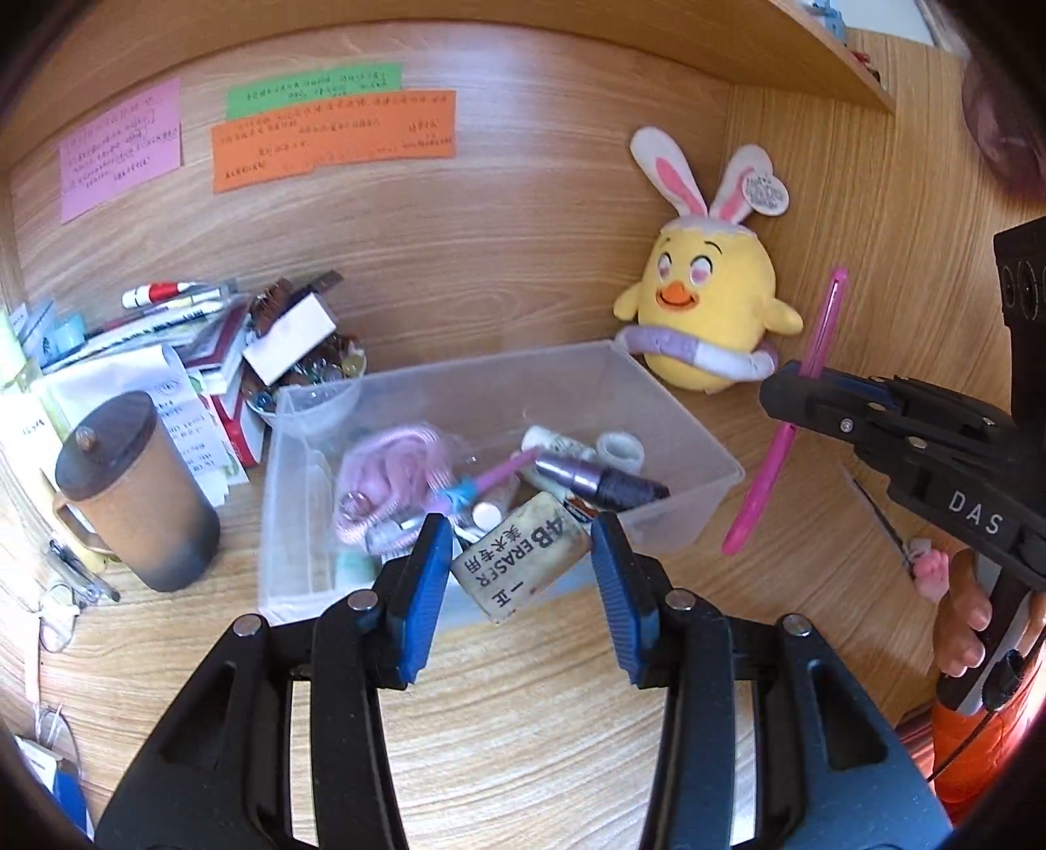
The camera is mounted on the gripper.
- If the beige eraser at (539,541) and the yellow chick plush were packed into a tray keeping their left-to-right order from the photo, which end would the yellow chick plush go in, right or left?
= right
- Were the two exactly the same model, which would appear tinier in this gripper's view, the beige eraser or the yellow chick plush?
= the yellow chick plush
- To have a horizontal scan of the image reach the yellow chick plush only after the beige eraser, should it begin at the right or left edge?
= left
- To focus on the yellow chick plush instead of the beige eraser, should a photographer set the lens nearer or farther?
= farther
